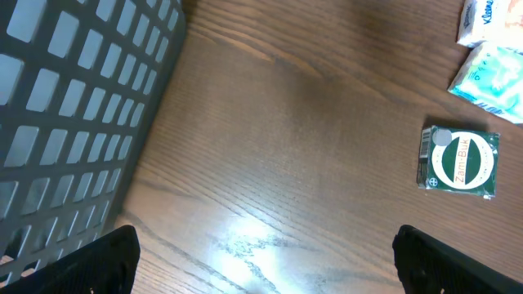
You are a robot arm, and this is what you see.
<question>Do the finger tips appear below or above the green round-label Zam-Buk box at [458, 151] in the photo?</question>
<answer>The finger tips appear below the green round-label Zam-Buk box at [458, 151] in the photo.</answer>
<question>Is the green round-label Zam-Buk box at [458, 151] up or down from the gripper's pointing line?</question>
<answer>It's down.</answer>
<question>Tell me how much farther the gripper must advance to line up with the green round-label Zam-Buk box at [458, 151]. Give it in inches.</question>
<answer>Around 6.2in forward.</answer>
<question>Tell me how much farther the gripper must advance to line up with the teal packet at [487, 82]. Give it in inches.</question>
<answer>Around 7.3in forward.</answer>
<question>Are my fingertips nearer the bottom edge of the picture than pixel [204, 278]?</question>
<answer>No.</answer>
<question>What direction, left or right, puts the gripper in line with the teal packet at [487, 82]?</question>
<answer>Right, as far as I can tell.</answer>
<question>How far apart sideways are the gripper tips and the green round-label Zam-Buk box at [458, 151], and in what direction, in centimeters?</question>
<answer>Roughly 19.1cm right.</answer>
